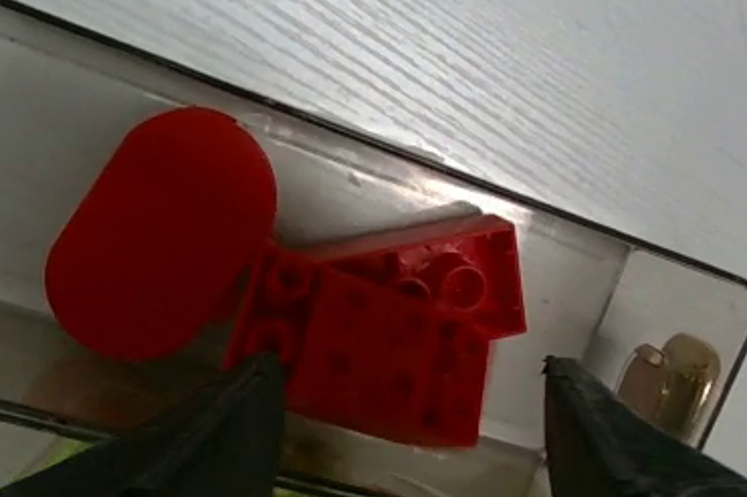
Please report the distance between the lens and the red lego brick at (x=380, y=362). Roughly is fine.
18cm.
